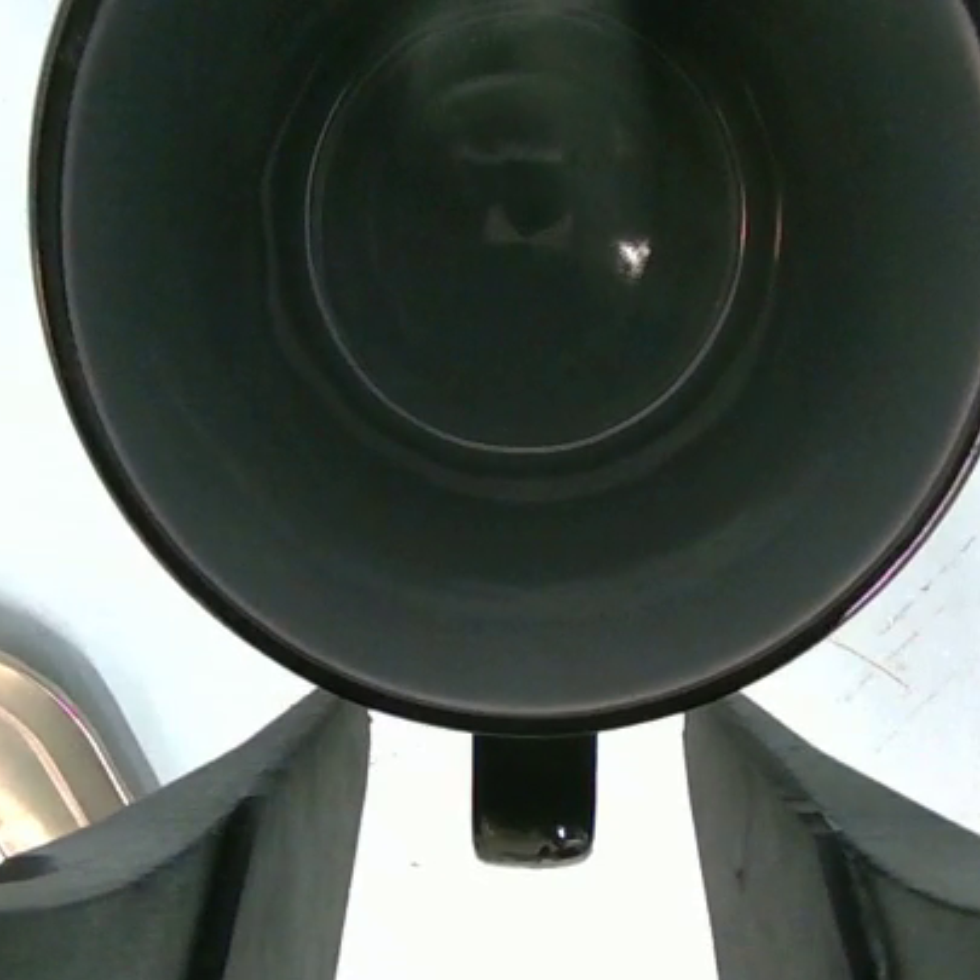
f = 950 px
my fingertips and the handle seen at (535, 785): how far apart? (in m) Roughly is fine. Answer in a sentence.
It measures 0.02 meters.
